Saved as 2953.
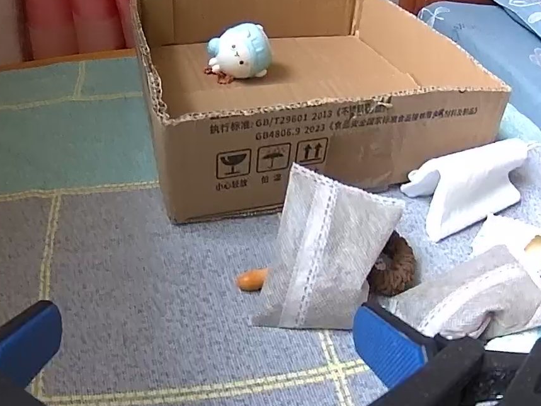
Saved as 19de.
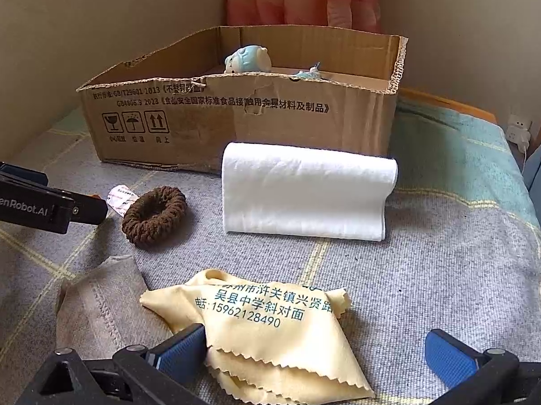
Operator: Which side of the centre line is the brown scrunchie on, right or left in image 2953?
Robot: Right
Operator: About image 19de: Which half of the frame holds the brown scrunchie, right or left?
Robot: Left
